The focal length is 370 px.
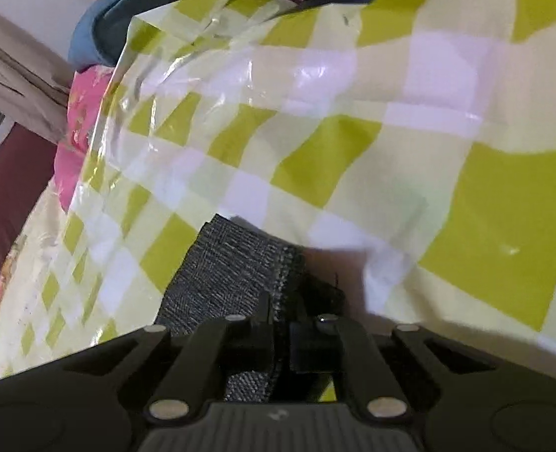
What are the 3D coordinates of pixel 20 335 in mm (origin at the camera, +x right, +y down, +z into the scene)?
(-492, 214, 558)

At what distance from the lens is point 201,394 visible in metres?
0.061

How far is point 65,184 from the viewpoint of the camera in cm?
65.2

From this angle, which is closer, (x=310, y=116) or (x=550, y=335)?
(x=550, y=335)

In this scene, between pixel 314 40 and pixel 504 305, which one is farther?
pixel 314 40

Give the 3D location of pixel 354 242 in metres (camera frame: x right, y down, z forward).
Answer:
(0.034, 0.007, 0.161)

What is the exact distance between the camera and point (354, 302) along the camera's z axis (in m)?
0.150

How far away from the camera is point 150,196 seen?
35.1cm

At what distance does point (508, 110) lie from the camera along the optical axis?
4.65 inches

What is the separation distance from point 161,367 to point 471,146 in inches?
5.21

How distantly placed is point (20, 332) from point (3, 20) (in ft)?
6.543

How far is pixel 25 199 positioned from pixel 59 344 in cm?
179.4

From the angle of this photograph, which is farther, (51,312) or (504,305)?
(51,312)

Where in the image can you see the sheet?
[506, 197]

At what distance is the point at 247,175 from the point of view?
262 mm

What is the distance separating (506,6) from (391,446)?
17.7 cm

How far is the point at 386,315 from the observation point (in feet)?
0.448

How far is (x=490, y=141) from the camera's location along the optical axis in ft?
0.401

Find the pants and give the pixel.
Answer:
(228, 271)
